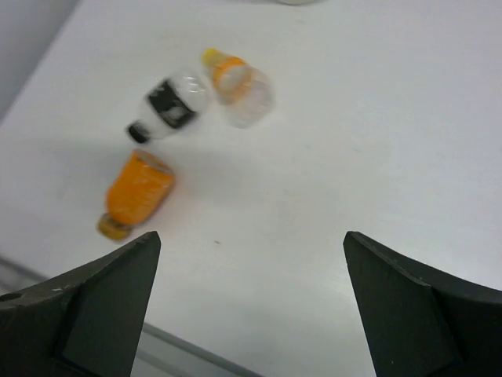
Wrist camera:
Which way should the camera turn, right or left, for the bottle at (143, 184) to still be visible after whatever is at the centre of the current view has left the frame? Left
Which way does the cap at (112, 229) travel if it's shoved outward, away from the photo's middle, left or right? Left
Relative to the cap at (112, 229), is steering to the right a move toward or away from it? Away from
